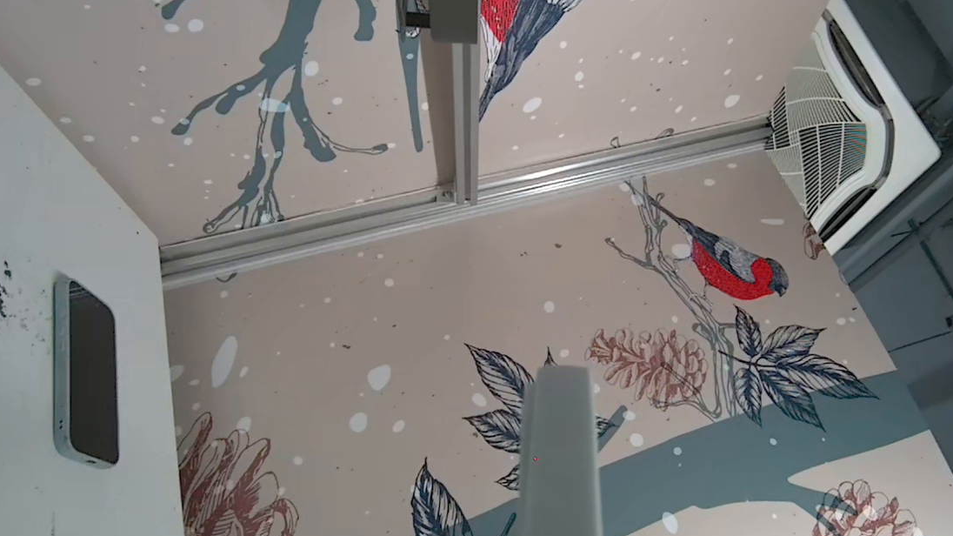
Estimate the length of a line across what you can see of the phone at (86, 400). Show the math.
Real span ≈ 14.9 cm
Endpoints: (86, 289), (86, 463)
Span in the image = 463 - 289 = 174 px
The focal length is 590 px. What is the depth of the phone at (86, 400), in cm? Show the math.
Depth = focal length · real span / span in the image = 590 · 14.9 / 174 = 50.5 cm
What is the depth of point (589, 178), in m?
0.928
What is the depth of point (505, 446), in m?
0.760
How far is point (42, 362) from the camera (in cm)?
46.5
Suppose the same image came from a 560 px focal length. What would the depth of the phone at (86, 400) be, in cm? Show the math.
Depth = focal length · real span / span in the image = 560 · 14.9 / 174 = 48.0 cm
